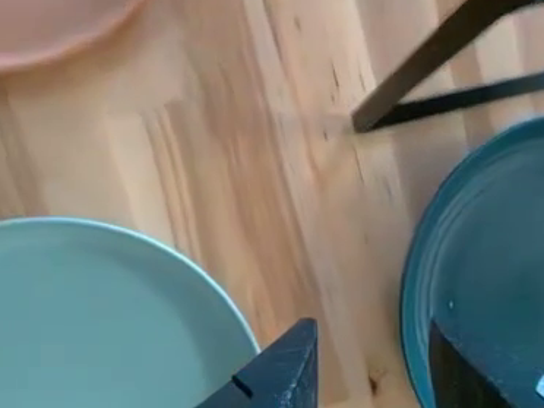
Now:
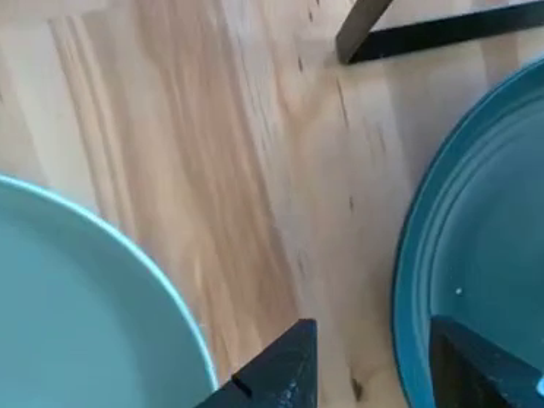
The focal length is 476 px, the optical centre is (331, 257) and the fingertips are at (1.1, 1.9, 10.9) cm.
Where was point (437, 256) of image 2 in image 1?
[434, 278]
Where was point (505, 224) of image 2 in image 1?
[486, 251]
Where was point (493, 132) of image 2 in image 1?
[475, 181]
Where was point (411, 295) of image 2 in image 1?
[414, 308]
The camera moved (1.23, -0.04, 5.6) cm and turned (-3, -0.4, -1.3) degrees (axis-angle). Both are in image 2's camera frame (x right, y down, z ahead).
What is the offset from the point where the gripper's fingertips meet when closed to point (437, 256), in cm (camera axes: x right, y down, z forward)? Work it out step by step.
Same point in image 1: (434, 278)
Lens distortion: small
Corrected for the turn = (434, 278) rotated by (3, 0.4, 1.3) degrees = (437, 255)
Parallax in y = 255 - 256 = -1 px, too small to triangulate
Estimated depth ≈ 19.8 cm
Right of the camera = (x - centre x) · depth / focal length = (437 - 331) · 19.8 / 476 = 4.4 cm
Down from the camera = (y - centre y) · depth / focal length = (256 - 257) · 19.8 / 476 = 0.0 cm
Offset = (right, down, depth) - fingertips = (4.4, 0.0, 19.8) - (1.1, 1.9, 10.9) = (3.3, -1.9, 8.9) cm
Between the fingers? no
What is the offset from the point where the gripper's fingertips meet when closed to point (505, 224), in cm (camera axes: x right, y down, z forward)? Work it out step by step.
Same point in image 1: (486, 251)
Lens distortion: small
Corrected for the turn = (486, 251) rotated by (3, 0.4, 1.3) degrees = (490, 230)
Parallax in x = 490 - 505 = -15 px
Pixels from centre = 490 - 331 = 159 px
Depth = (focal length · move right - pixels from centre · move ahead) / parallax = (476 · 1.23 - 159 · 5.6) / (-15) = (585.48 - 890.4) / (-15) = -304.92 / (-15) = 20.3 cm
Right of the camera = (x - centre x) · depth / focal length = (505 - 331) · 20.3 / 476 = 7.4 cm
Down from the camera = (y - centre y) · depth / focal length = (224 - 257) · 20.3 / 476 = -1.4 cm
Offset = (right, down, depth) - fingertips = (7.4, -1.4, 20.3) - (1.1, 1.9, 10.9) = (6.3, -3.3, 9.4) cm
Between the fingers? no
